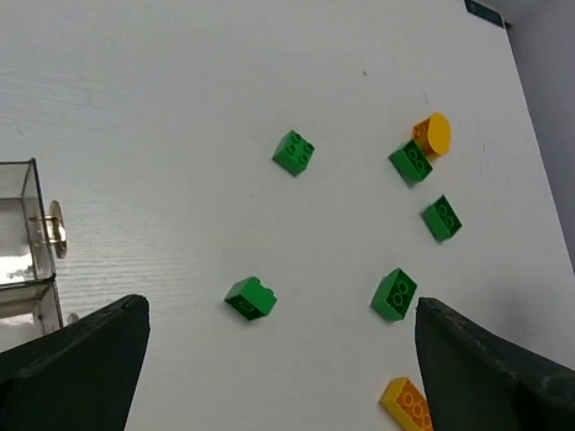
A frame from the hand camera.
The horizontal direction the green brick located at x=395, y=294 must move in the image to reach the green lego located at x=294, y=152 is left.
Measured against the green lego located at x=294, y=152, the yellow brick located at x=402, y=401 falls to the right in the image.
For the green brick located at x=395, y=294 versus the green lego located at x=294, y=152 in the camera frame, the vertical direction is down.
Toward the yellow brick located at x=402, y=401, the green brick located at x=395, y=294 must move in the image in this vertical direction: down.
